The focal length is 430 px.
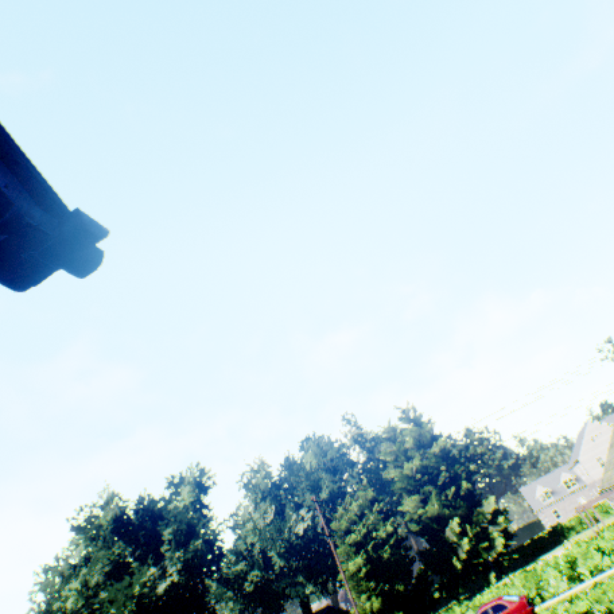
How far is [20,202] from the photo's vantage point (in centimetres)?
254

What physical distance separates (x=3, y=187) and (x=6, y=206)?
110mm

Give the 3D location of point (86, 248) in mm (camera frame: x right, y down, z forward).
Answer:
(-1458, -403, 2875)

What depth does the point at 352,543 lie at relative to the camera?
45178mm

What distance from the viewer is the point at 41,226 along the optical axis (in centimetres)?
264

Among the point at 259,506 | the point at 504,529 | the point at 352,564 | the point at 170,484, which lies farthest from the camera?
the point at 259,506

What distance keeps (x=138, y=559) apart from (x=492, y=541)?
4223 centimetres

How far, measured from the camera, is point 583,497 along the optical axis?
258ft

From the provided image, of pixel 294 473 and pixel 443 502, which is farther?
pixel 294 473

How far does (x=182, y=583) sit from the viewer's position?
40.8m

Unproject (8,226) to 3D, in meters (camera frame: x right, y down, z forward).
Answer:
(-1.75, -0.48, 2.54)

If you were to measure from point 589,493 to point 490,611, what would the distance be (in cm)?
6797

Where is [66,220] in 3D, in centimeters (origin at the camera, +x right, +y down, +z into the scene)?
(-153, -57, 274)

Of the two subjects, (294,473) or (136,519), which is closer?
(136,519)

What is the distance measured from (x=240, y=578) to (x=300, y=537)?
9.94 metres

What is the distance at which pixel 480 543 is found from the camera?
57641 mm

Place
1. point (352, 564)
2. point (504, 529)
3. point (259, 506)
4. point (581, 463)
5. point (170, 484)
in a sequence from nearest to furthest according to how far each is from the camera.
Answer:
point (352, 564), point (170, 484), point (504, 529), point (259, 506), point (581, 463)

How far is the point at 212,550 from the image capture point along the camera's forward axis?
143 feet

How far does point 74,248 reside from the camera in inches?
111

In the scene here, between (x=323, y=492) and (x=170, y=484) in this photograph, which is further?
(x=323, y=492)

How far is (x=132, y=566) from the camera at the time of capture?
45.4 m

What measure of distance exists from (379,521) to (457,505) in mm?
11576

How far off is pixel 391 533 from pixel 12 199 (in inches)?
2493
